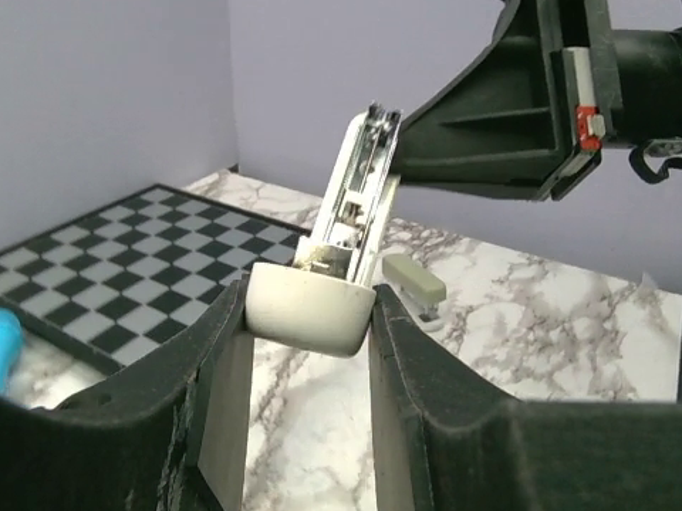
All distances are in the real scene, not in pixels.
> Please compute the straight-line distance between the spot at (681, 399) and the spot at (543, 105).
They're about 39.2 cm apart.
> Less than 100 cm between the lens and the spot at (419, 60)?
yep
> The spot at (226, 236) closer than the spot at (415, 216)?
yep
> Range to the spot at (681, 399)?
Roughly 50.5 cm.
